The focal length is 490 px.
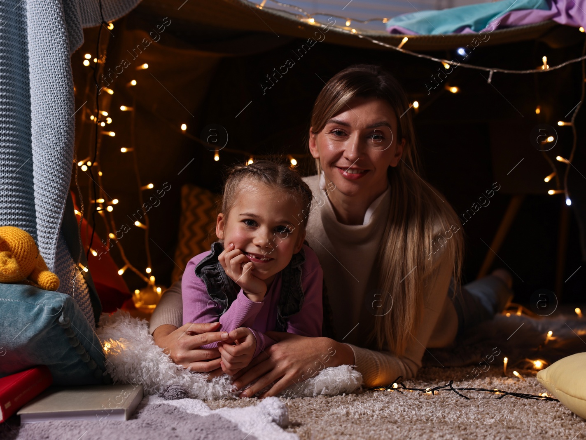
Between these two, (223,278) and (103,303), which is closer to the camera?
(223,278)

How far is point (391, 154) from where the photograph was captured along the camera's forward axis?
116 centimetres

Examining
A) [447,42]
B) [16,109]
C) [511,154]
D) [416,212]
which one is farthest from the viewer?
[511,154]

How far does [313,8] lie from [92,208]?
1569 millimetres

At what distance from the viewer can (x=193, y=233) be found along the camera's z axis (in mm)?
1684

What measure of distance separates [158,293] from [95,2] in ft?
2.91

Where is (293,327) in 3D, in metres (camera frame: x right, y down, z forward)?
(0.00, 0.23, 1.03)

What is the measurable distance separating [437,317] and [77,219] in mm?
907

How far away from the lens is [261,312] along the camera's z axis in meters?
1.02

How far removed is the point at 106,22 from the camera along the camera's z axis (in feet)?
3.73

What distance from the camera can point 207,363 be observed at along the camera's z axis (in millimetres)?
926

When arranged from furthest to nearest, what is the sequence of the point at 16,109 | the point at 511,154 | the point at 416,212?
the point at 511,154
the point at 416,212
the point at 16,109

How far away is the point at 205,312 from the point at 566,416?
0.70 metres

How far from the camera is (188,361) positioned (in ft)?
3.08

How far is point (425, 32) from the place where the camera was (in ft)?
5.07

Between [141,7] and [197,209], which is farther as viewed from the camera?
[197,209]

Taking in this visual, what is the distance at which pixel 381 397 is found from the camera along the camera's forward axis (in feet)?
3.17

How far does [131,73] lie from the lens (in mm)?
1539

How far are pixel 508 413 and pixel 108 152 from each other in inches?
53.2

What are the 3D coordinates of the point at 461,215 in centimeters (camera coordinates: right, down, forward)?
(71, -2, 205)

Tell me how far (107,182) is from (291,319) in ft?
2.96

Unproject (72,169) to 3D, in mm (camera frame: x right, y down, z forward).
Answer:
(-460, -105, 1018)

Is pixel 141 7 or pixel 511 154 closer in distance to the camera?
pixel 141 7
